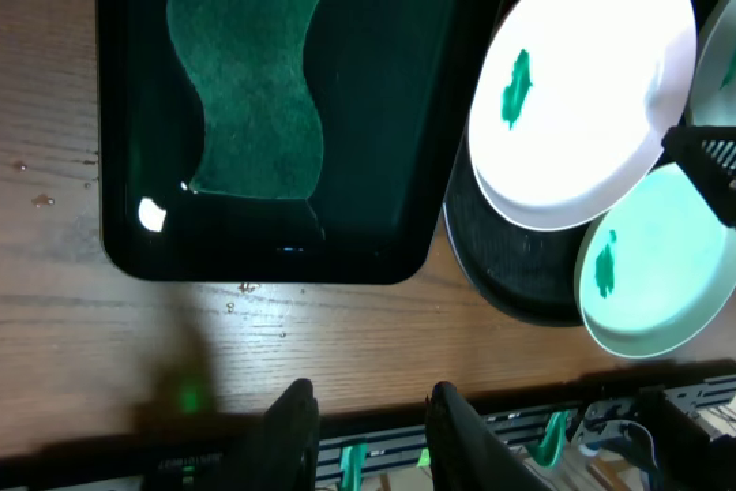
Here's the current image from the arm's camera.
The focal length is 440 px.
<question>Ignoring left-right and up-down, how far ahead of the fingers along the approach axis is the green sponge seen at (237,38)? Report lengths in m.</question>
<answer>0.162 m.</answer>
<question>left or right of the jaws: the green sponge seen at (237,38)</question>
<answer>Left.</answer>
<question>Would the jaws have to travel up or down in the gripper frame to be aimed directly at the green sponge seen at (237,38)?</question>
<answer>Up.</answer>
